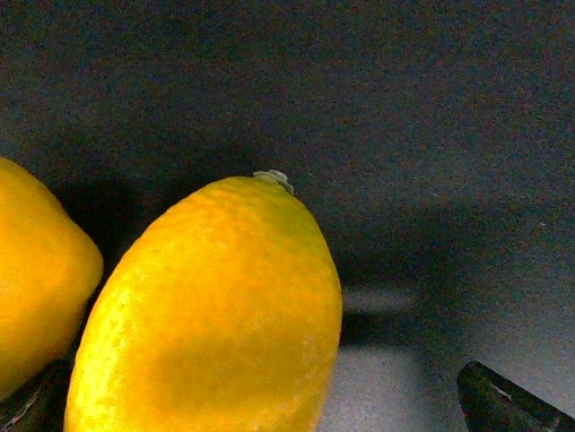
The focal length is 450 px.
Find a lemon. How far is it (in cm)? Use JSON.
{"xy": [202, 362], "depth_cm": 7.4}
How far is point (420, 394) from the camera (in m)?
0.13
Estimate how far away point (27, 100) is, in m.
0.14
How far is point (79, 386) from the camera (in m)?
0.08
